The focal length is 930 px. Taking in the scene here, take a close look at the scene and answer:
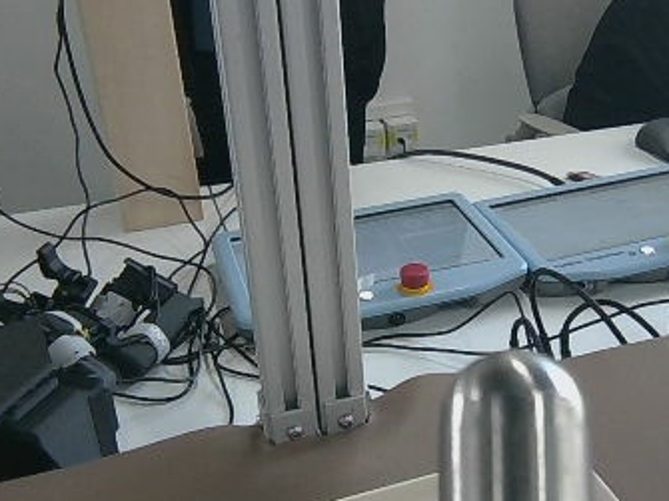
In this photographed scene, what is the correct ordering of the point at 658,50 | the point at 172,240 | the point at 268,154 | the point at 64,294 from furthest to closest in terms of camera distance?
the point at 658,50
the point at 172,240
the point at 64,294
the point at 268,154

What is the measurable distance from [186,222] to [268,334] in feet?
2.08

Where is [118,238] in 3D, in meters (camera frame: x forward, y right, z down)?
(1.141, -0.252, -0.013)

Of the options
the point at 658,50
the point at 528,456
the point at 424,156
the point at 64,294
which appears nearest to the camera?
the point at 528,456

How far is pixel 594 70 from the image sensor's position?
1.74 m

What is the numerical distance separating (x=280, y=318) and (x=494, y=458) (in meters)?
0.46

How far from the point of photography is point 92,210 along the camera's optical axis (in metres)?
1.23

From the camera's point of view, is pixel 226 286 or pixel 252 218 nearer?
pixel 252 218

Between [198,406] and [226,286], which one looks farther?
[226,286]

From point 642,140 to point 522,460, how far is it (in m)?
1.30

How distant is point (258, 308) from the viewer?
55.2cm

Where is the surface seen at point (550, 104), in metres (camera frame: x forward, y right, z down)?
(1.922, 0.450, -0.306)

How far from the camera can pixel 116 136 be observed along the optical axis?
1.12 m

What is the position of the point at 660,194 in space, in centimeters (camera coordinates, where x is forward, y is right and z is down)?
(109.5, 39.4, -6.9)

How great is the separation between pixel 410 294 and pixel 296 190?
401mm

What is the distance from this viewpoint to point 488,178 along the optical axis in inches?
48.77

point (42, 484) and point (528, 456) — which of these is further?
point (42, 484)

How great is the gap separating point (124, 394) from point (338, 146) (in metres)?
0.42

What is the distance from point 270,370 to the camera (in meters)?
0.57

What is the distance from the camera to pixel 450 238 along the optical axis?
101.5cm

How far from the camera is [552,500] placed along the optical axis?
0.321 feet

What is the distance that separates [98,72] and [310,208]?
633 millimetres

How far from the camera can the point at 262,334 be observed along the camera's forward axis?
1.830ft
